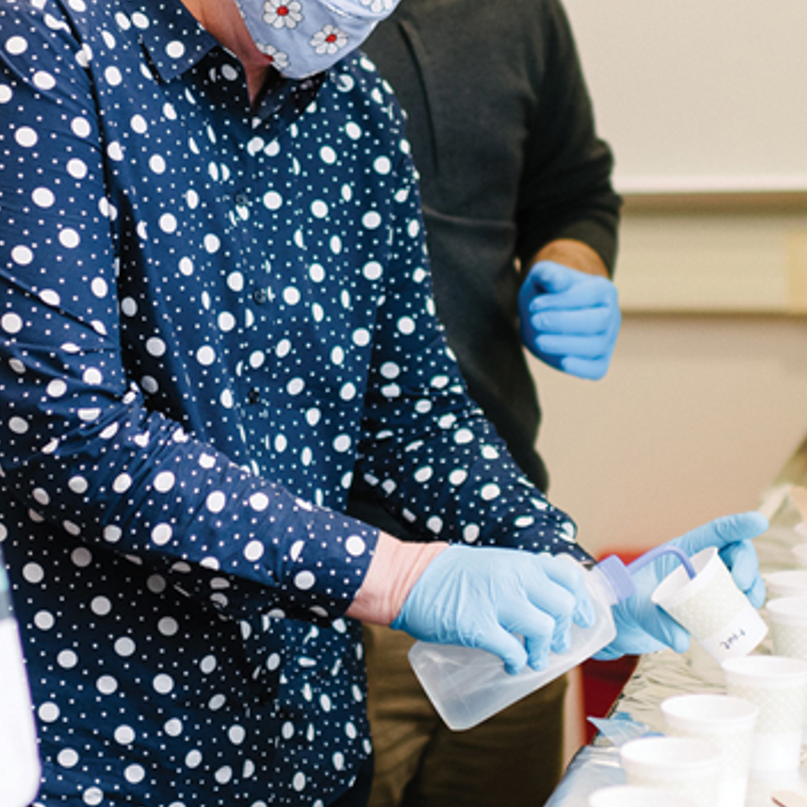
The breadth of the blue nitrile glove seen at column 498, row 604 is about 0.1 metres.
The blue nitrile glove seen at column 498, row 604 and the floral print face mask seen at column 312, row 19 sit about 0.4 metres from each other.
